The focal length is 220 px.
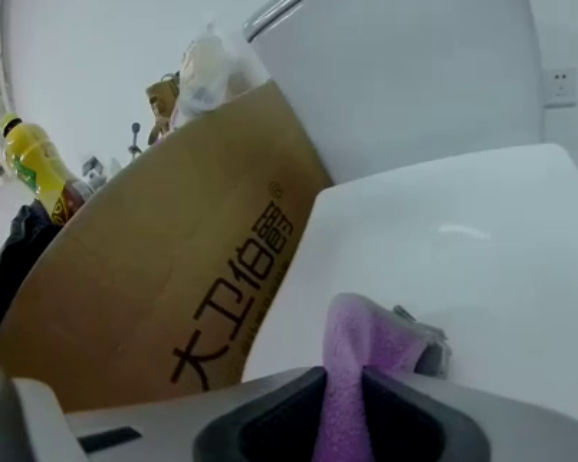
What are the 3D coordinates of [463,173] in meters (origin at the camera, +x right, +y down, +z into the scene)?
(0.195, -0.075, 0.199)

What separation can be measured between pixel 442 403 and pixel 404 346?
0.049m

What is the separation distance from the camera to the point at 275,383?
81 millimetres

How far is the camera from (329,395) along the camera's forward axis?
0.083 m

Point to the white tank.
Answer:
[413,32]

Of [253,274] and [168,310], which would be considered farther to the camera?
[253,274]

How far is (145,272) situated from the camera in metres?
0.262

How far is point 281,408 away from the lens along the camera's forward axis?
0.063 m

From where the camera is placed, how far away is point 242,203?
383 mm

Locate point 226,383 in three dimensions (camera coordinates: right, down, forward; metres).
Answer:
(-0.107, 0.226, 0.289)

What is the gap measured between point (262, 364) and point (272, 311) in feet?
0.212

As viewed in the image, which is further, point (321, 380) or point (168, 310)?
point (168, 310)

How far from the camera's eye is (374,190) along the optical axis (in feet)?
0.912

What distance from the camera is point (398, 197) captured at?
0.796 ft

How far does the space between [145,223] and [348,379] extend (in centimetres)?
28.8

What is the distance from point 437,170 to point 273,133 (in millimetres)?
344

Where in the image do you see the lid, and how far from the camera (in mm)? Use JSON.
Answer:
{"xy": [498, 255], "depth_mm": 127}

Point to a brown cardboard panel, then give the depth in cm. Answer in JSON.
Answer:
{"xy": [158, 265], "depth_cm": 27.5}

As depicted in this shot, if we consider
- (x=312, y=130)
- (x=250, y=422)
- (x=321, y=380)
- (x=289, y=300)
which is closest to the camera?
(x=250, y=422)

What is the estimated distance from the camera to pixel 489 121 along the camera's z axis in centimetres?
19.6
